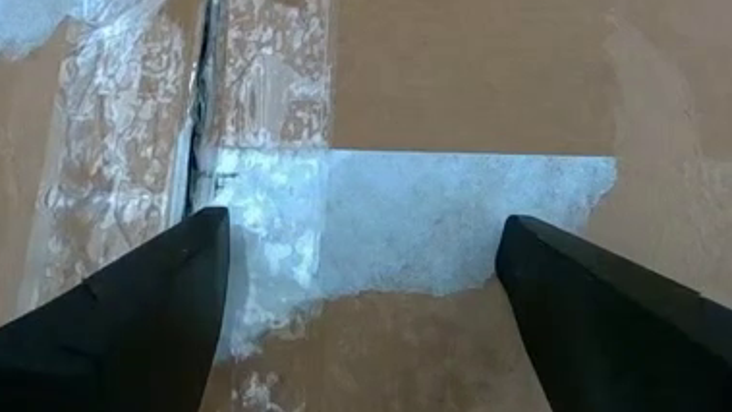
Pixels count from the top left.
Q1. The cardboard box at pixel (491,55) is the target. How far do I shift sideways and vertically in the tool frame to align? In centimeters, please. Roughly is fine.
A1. right 3 centimeters, then up 3 centimeters

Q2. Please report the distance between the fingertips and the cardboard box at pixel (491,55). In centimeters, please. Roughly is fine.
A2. roughly 5 centimeters

